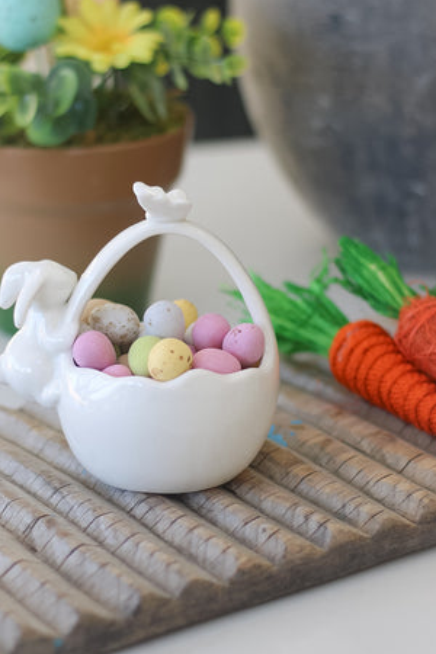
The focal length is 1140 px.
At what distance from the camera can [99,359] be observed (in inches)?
22.2

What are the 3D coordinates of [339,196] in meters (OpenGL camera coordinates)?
(0.10, 0.11, -0.95)

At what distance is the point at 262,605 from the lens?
0.53 m

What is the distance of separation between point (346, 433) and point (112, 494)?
15 cm

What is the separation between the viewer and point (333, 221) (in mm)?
991

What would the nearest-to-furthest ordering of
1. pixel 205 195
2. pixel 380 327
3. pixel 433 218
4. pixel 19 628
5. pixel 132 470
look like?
pixel 19 628
pixel 132 470
pixel 380 327
pixel 433 218
pixel 205 195

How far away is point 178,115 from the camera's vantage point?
34.1 inches

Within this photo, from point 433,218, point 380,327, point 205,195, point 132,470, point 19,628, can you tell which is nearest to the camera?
point 19,628

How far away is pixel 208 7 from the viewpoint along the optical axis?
6.69 ft

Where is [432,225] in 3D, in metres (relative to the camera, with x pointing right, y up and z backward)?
(0.18, 0.08, -0.93)

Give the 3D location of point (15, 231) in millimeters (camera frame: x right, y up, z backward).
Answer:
(-145, 68, -812)

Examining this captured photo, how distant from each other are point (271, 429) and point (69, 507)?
149 millimetres

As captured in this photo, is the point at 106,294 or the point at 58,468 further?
the point at 106,294

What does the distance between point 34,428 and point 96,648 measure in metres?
0.20

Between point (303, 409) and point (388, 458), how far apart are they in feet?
0.27

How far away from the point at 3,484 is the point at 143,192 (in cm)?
17

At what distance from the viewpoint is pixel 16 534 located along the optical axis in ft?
1.81

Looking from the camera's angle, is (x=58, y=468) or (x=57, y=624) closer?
(x=57, y=624)

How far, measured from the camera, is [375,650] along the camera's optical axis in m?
0.50

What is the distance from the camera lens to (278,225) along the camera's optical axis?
3.66ft

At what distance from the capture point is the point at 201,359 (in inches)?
22.3

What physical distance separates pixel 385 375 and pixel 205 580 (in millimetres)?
215

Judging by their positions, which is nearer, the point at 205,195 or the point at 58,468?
the point at 58,468
